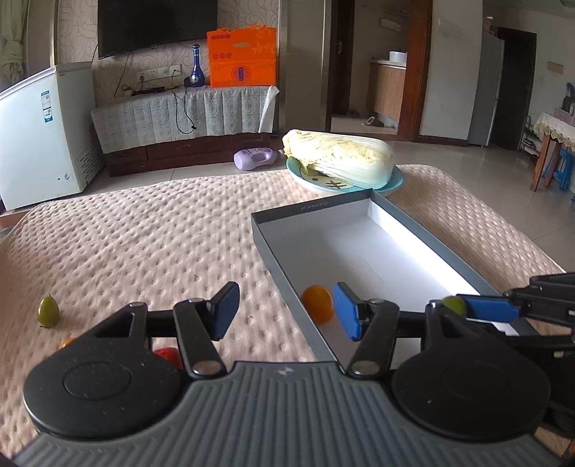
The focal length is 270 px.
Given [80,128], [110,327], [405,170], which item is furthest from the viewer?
[80,128]

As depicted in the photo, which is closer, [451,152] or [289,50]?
[289,50]

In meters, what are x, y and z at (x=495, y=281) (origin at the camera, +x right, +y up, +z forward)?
(0.266, -0.072, 0.261)

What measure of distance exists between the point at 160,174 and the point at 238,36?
0.995m

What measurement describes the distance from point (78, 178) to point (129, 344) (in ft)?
5.941

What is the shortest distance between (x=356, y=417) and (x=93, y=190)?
1897 millimetres

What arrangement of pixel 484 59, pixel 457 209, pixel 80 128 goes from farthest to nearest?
pixel 484 59
pixel 80 128
pixel 457 209

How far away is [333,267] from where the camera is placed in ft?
0.941

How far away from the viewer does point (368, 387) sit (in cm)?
5.0

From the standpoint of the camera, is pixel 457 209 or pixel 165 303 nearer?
pixel 165 303

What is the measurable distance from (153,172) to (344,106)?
258.2 centimetres

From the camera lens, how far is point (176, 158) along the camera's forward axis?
5.296 feet

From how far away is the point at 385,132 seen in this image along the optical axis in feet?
8.524

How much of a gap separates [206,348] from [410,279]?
0.846 feet

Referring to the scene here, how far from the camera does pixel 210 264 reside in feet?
0.955

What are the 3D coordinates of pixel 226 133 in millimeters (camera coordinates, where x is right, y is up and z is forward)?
(-384, 581, 1609)

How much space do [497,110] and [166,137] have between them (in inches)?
150.73

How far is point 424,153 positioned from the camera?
2.215 metres

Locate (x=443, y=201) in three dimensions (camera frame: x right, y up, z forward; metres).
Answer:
(0.283, 0.042, 0.425)

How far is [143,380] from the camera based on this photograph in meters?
0.049

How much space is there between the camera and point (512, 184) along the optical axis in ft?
6.193

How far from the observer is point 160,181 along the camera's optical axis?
1527 millimetres

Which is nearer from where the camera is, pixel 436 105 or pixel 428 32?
pixel 428 32
